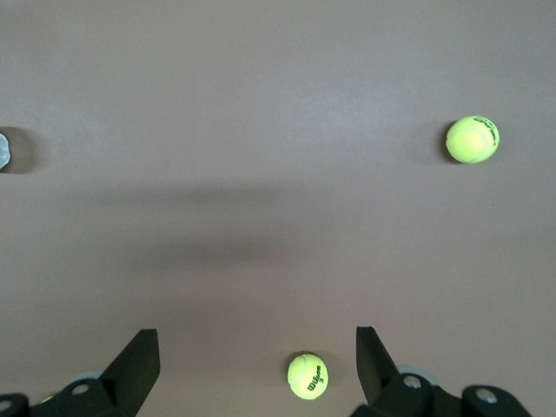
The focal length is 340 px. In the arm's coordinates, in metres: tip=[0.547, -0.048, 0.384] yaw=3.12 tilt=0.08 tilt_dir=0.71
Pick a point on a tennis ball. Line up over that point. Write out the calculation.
Tennis ball: pixel (473, 136)
Spot straight below the gripper: (285, 207)
Gap right in the picture ≈ 0.260 m
Gap up in the picture ≈ 0.104 m
Picture right, in the arm's axes = (cos(yaw), sin(yaw)) = (cos(3.12), sin(3.12)) = (-1.000, 0.022)
Picture up, in the arm's axes = (-sin(yaw), cos(yaw)) = (-0.022, -1.000)
Move = gap right × picture right + gap up × picture up = 0.260 × (-1.000, 0.022) + 0.104 × (-0.022, -1.000) = (-0.262, -0.098) m
New position = tip + move = (0.547, -0.048) + (-0.262, -0.098) = (0.285, -0.146) m
Length of the move = √((-0.262)² + (-0.098)²) = 0.280 m
Lined up before the move (within 0.02 m)? 0.280 ≥ 0.02, so no
